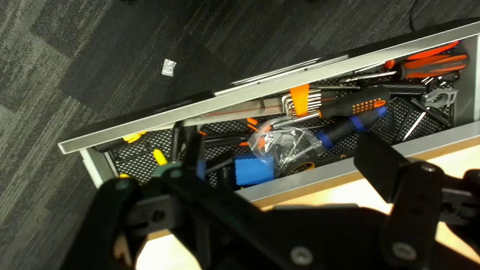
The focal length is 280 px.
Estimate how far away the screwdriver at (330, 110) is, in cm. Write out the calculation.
Actual size ≈ 19.2 cm
Opposite edges: (273, 127), (389, 93)
Size in pixels = sqrt((389 - 273)^2 + (127 - 93)^2) = 121 px
Depth = focal length * actual size / size in pixels = 280 * 19.2 / 121 = 44.4 cm
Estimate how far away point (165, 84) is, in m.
1.19
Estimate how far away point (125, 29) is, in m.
1.11
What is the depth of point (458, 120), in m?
0.48
